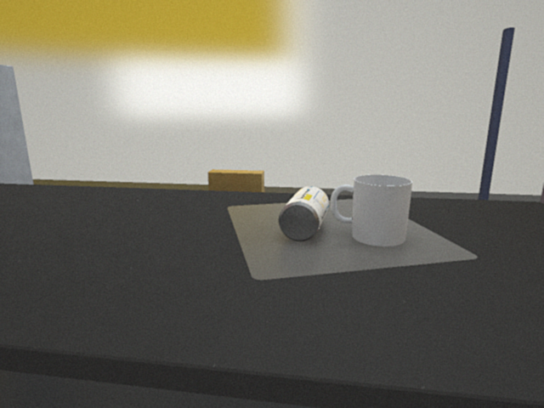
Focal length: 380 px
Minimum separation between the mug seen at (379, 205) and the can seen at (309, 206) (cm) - 1.1 cm
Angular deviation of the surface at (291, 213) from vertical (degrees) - 0°
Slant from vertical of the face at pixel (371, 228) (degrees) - 1°
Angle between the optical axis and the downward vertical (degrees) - 75°
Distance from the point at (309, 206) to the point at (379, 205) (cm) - 10.4 cm
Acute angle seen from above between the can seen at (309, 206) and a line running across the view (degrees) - 74°
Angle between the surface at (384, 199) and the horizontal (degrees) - 89°
